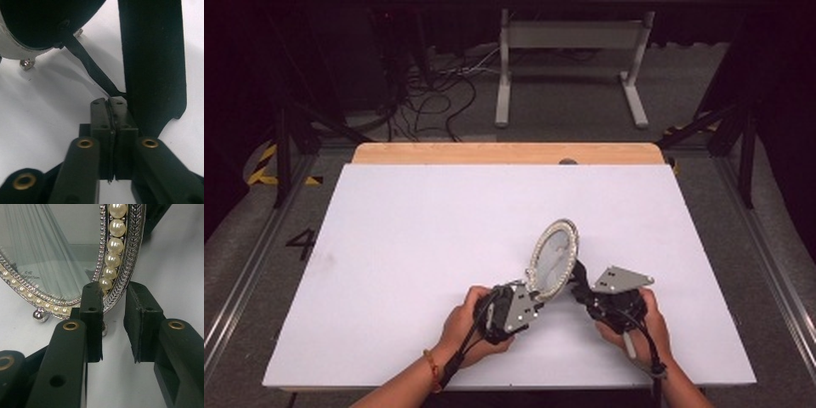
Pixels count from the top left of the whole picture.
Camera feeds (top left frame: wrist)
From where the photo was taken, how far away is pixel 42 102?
0.134 m

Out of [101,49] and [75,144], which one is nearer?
[75,144]

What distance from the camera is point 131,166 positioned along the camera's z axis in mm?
80

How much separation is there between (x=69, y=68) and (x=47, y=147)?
0.225ft

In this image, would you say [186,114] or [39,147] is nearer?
[39,147]

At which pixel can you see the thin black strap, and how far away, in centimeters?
(91,65), 14.8 centimeters

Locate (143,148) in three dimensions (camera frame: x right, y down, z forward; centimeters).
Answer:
(1.5, 1.7, 6.9)

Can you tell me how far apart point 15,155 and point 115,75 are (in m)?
0.097

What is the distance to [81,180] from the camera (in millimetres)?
54

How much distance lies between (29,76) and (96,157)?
0.106 metres

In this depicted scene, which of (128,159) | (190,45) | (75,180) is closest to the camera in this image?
(75,180)

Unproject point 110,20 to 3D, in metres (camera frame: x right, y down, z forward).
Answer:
(0.009, -0.086, 0.195)

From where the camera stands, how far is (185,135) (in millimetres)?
137

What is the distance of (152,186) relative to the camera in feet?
0.194

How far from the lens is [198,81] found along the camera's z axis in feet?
0.552

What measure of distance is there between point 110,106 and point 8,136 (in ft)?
0.236

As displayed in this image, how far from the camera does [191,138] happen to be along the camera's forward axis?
137mm

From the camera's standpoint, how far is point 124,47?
0.087 m
